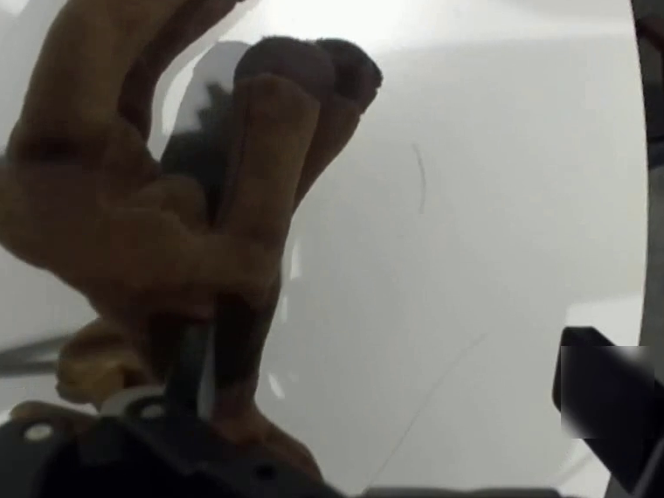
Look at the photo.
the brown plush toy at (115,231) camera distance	19cm
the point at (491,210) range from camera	29cm
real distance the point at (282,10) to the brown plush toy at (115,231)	11cm
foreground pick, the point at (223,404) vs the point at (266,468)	the point at (266,468)
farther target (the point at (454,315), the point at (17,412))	the point at (454,315)
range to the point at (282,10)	24cm
